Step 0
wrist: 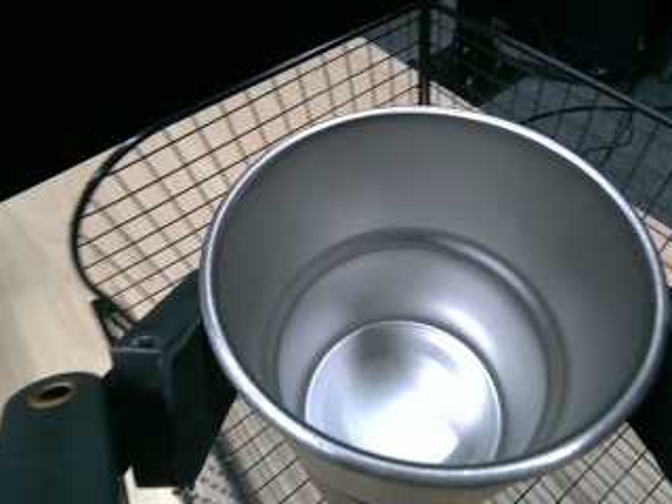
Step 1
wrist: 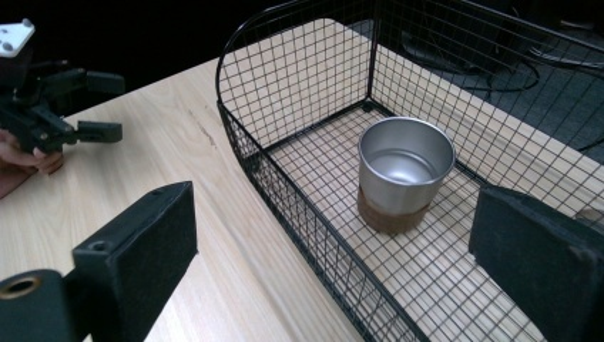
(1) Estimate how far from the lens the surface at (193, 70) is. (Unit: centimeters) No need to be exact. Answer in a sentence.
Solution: The surface at (193, 70) is at a depth of 53 centimeters.
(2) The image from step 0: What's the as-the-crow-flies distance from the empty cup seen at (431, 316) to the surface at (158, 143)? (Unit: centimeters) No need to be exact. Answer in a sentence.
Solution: The 3D distance between the empty cup seen at (431, 316) and the surface at (158, 143) comes to 40 centimeters.
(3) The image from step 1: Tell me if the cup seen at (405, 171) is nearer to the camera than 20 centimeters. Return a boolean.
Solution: False
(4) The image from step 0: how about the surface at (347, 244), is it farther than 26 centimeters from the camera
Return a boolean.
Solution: False
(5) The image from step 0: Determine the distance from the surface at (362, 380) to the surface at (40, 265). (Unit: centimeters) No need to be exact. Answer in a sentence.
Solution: The surface at (362, 380) and the surface at (40, 265) sit about 35 centimeters from each other.
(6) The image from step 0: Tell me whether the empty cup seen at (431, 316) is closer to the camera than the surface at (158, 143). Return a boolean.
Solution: True
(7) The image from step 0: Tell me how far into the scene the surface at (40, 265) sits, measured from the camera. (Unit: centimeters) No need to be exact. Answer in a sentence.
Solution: The camera sees the surface at (40, 265) at a depth of 38 centimeters.
